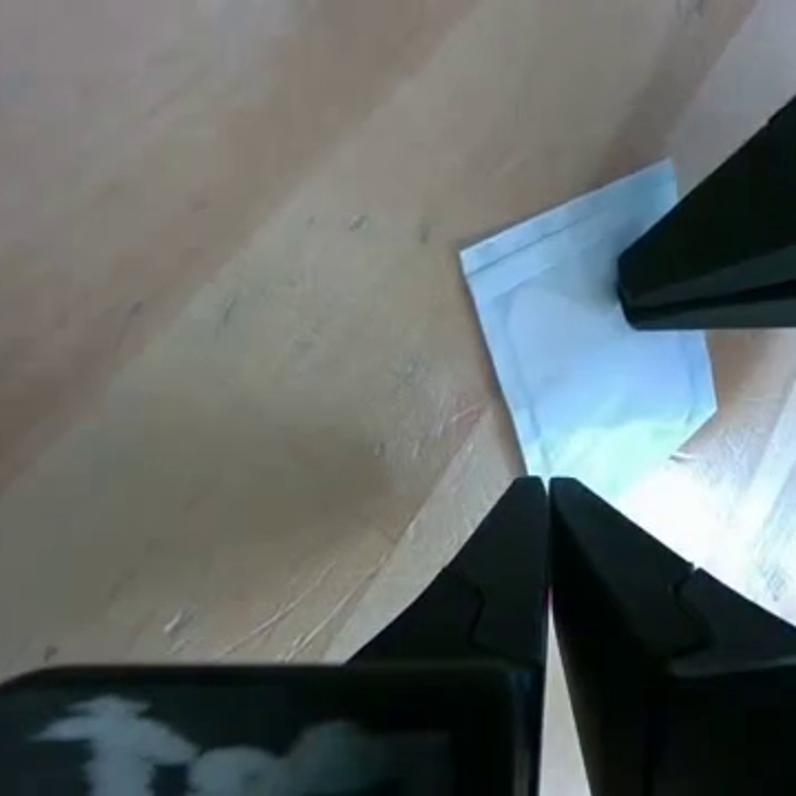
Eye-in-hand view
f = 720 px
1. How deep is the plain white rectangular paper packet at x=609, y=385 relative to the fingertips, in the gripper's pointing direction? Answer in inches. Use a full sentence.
For the fingertips to be even with the plain white rectangular paper packet at x=609, y=385, the arm must advance 1.3 inches.
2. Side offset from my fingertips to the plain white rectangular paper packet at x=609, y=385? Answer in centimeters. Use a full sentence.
Laterally, the plain white rectangular paper packet at x=609, y=385 lies away from the gripper tips by 1.1 centimeters to the right.
